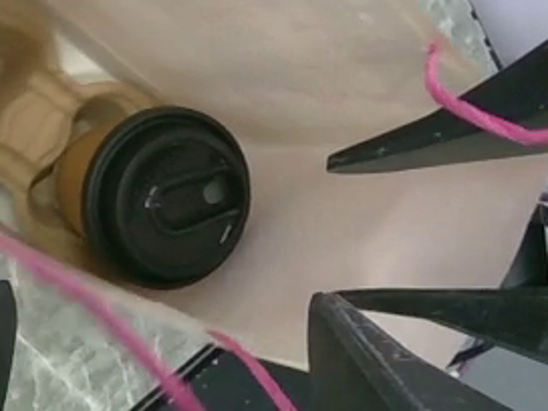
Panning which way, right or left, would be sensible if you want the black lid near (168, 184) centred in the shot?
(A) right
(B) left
B
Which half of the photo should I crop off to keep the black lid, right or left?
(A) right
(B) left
A
